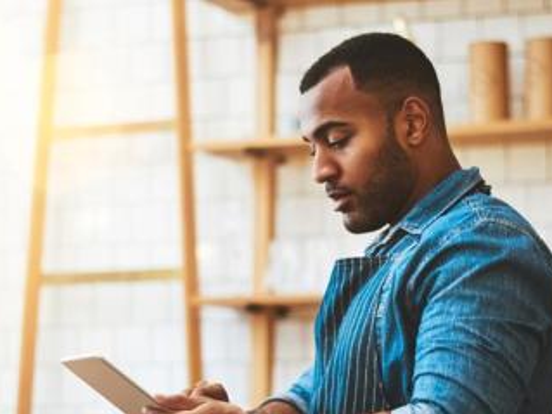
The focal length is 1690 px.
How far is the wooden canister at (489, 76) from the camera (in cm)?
534.0
